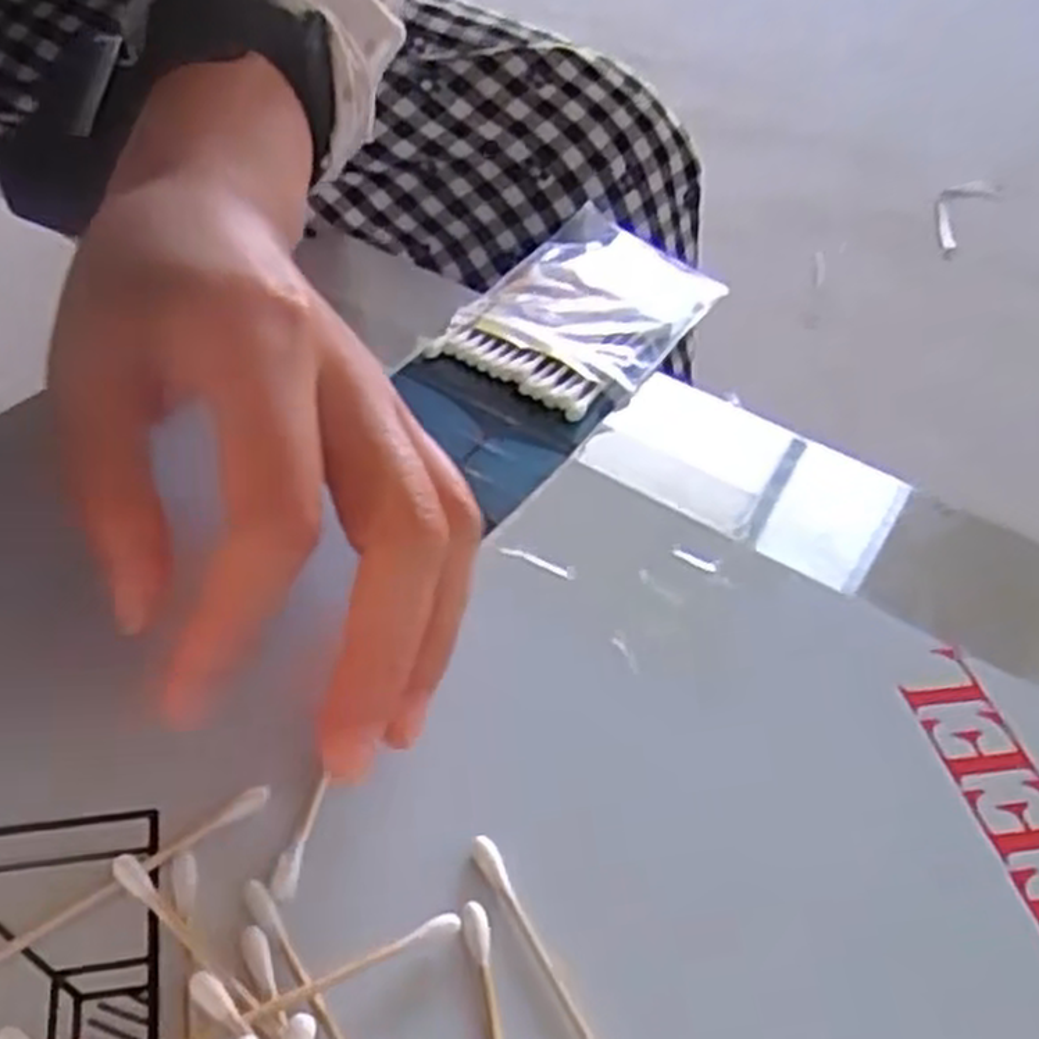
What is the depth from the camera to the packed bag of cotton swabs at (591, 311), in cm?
37.7
